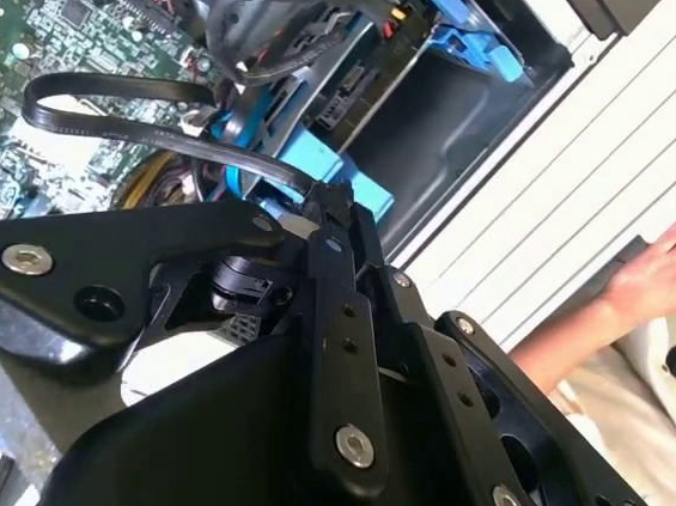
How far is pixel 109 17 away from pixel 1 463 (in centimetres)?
28.7

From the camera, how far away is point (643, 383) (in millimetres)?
747

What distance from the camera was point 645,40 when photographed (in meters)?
0.358

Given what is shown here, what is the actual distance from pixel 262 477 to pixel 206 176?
202 mm

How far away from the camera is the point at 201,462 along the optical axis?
60 mm

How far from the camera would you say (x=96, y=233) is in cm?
7.9

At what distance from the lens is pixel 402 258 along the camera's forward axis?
0.680 feet

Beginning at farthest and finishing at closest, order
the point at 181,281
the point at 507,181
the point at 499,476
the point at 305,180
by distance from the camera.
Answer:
the point at 507,181 → the point at 305,180 → the point at 181,281 → the point at 499,476

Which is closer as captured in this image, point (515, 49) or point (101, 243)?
point (101, 243)

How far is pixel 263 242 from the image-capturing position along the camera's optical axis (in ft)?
0.342

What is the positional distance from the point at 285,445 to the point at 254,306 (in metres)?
0.044

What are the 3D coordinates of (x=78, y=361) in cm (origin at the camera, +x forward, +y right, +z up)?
(6.3, -3.5, -1.5)

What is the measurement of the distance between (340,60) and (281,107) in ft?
0.170

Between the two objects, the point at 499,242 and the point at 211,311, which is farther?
the point at 499,242

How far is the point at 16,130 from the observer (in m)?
0.276

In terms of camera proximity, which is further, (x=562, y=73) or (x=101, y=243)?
(x=562, y=73)

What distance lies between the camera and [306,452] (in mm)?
62

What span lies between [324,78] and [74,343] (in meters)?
0.149

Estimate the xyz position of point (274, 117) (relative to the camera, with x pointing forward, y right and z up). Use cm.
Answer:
(22.5, -3.0, 6.5)

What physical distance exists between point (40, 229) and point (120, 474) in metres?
0.042

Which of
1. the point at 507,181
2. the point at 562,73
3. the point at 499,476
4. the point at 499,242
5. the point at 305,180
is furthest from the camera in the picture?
the point at 499,242

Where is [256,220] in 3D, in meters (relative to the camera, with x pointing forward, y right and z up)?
(0.110, -0.019, 0.008)

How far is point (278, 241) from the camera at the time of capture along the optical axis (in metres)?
0.108
